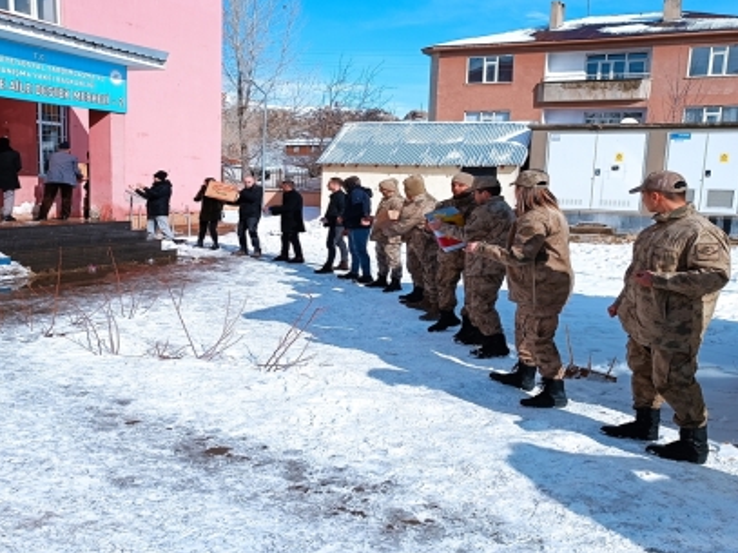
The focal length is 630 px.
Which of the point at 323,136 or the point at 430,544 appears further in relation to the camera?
the point at 323,136

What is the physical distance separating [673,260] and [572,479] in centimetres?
130

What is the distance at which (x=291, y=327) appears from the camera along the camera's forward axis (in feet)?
22.5

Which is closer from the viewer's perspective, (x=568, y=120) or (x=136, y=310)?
(x=136, y=310)

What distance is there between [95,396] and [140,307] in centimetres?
321

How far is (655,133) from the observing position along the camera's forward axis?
58.8 ft

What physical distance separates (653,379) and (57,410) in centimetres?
376

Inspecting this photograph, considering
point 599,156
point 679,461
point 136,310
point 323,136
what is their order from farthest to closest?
point 323,136, point 599,156, point 136,310, point 679,461

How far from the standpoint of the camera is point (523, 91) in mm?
31146

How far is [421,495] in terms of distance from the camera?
3261mm

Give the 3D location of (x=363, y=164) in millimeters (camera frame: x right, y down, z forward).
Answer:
(-208, -3807, 21372)

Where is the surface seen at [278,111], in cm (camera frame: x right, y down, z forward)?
(-597, -1080, 4105)

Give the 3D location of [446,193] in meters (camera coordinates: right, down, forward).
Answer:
(2.47, -2.68, 20.36)

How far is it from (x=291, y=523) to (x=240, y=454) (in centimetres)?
82

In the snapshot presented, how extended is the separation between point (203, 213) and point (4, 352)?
8140 mm

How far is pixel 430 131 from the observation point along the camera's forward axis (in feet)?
74.4

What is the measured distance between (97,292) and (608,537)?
7.38 m

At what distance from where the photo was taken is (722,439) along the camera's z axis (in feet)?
14.9

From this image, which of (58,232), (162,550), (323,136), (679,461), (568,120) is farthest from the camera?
(323,136)

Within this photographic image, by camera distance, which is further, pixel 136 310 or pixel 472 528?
pixel 136 310

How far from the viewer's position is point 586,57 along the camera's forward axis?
30339mm

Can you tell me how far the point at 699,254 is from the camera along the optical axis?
3442 mm

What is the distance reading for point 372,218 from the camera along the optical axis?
9.41 meters
